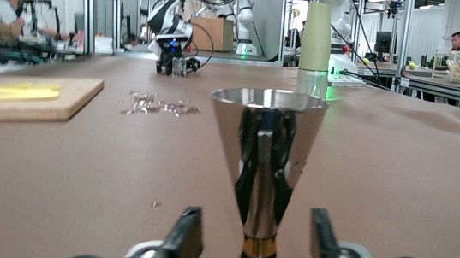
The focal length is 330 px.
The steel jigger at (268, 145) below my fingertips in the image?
nope
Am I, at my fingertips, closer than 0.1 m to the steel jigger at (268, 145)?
yep
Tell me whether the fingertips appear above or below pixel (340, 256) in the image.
above
